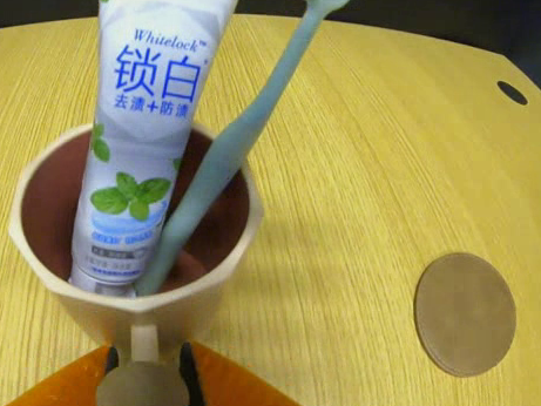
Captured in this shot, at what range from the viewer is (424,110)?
0.34 m

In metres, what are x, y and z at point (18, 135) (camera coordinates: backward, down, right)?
(-0.223, -0.058, -0.179)

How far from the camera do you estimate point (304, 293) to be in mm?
198

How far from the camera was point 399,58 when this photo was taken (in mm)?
409

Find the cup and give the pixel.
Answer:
(92, 311)

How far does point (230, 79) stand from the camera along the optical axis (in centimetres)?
30.9

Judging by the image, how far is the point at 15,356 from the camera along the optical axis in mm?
137

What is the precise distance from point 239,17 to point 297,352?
40.3 centimetres

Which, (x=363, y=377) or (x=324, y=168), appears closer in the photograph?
(x=363, y=377)

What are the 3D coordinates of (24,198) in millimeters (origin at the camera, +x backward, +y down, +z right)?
(-100, -2, -77)

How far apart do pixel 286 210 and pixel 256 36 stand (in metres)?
0.25

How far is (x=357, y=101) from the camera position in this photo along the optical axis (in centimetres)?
32.3

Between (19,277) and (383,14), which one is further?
(383,14)

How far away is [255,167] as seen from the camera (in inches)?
9.70

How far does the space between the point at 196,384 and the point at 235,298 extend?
0.254 ft

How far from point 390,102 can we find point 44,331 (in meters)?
0.34

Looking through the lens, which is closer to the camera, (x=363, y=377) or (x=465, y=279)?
(x=363, y=377)

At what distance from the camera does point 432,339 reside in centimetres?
19.6
